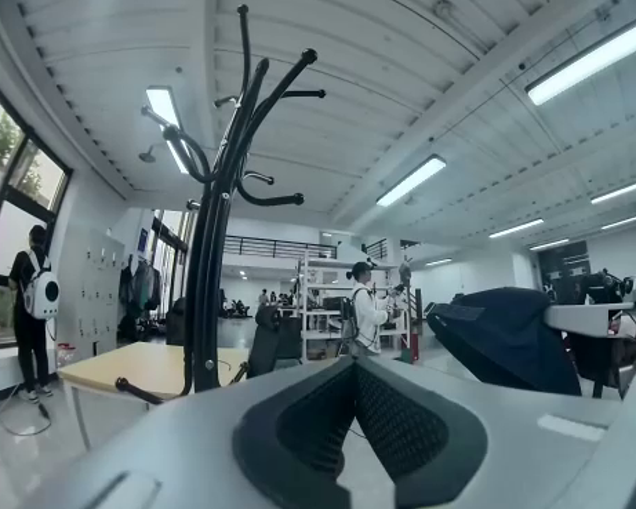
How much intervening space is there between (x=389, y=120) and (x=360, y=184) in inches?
44.00

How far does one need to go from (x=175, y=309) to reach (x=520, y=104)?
3.778m

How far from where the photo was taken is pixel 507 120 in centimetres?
136.2

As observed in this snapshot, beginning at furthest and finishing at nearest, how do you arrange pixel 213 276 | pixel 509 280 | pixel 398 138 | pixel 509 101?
pixel 509 280, pixel 398 138, pixel 509 101, pixel 213 276

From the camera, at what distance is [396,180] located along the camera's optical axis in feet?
8.926

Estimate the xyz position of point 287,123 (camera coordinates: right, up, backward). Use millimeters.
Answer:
(-338, 1317, -1934)

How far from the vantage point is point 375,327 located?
6.739 ft

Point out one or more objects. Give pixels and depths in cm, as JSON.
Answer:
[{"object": "stand", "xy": [210, 279], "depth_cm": 29.7}, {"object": "garment", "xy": [507, 338], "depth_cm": 15.1}]

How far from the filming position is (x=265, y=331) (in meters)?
1.449

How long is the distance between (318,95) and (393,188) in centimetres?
213.0

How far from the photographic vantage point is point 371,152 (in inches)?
89.15

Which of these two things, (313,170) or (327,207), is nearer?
(313,170)

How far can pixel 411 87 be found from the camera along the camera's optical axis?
1.364 m

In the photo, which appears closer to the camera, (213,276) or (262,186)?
(213,276)

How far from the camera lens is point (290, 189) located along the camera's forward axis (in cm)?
323.0

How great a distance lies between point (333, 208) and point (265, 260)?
303.4 centimetres

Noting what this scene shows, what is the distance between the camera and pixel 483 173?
2238mm

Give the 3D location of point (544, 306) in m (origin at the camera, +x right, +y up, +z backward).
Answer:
(0.242, -0.058, -0.144)
